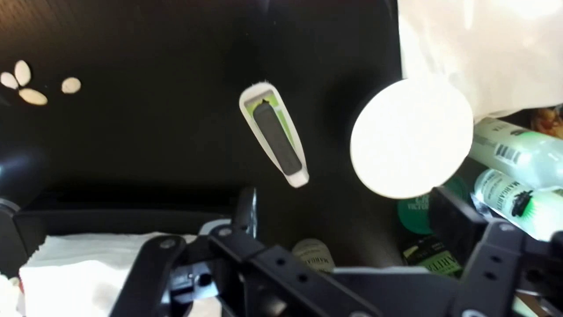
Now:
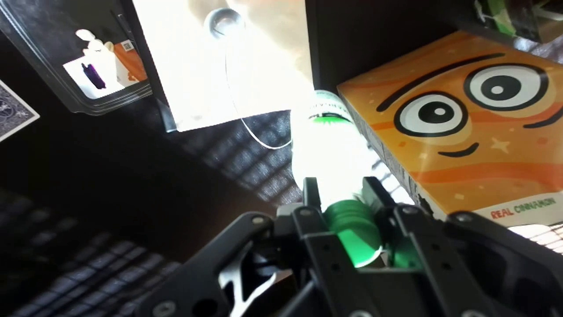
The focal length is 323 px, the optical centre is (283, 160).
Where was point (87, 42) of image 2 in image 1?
out of view
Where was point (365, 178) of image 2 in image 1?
moved
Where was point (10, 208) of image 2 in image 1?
out of view
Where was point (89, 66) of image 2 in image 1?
out of view
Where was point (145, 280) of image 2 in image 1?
out of view
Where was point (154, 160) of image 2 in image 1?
out of view
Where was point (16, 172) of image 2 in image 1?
out of view
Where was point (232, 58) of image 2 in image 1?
out of view
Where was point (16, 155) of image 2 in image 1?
out of view
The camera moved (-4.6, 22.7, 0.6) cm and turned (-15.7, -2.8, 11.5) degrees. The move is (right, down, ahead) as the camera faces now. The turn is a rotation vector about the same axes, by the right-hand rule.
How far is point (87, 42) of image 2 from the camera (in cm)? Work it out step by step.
Match in image 1: out of view, so can't triangulate
Depth by eye ≈ 39.4 cm
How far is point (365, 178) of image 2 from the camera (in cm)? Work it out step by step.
Match in image 1: it moved, so can't triangulate
Depth by eye ≈ 16.6 cm
